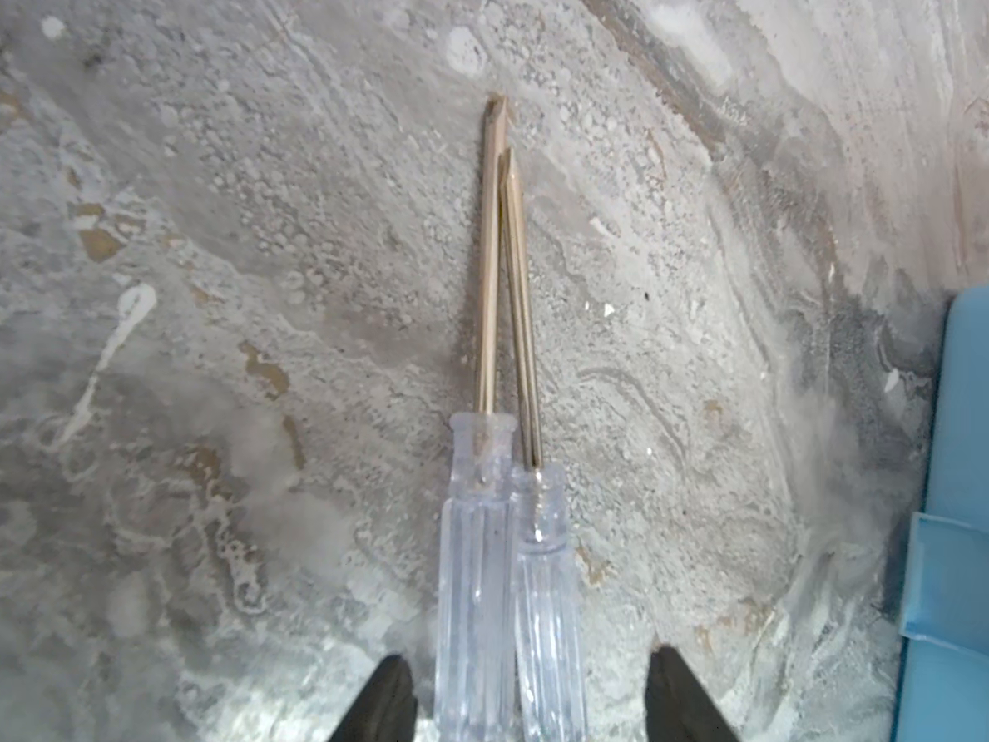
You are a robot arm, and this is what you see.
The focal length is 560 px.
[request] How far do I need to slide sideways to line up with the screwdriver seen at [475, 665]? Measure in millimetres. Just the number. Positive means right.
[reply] -12
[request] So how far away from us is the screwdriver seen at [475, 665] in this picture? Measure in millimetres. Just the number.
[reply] 136
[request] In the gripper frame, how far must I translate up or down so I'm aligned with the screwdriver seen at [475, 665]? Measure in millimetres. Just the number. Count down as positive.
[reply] 35
